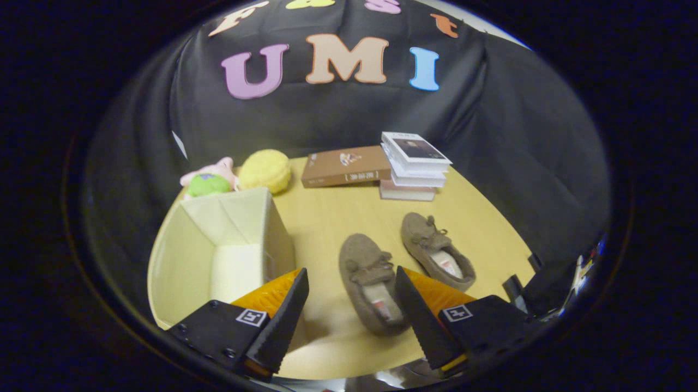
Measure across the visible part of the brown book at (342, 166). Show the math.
Real size ≈ 26.7 cm
Endpoints: (303, 171), (388, 161)
Size in pixels = √((388 - 303)² + (171 - 161)²) = 86 px
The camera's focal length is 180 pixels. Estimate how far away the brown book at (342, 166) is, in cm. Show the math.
Depth = focal length × real size / size in pixels = 180 × 26.7 / 86 = 55.9 cm
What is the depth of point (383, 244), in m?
0.39
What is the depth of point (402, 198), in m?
0.52
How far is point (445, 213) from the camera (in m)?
0.48
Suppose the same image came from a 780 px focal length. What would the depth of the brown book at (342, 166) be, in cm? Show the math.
Depth = focal length × real size / size in pixels = 780 × 26.7 / 86 = 242.2 cm
